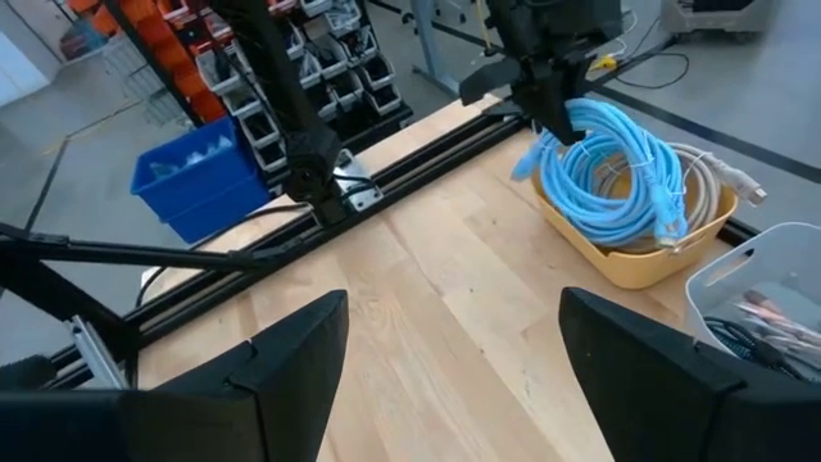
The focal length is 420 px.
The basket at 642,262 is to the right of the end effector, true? yes
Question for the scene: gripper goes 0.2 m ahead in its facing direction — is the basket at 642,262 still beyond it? yes
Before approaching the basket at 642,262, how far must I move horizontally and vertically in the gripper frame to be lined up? right 0.218 m / down 0.116 m
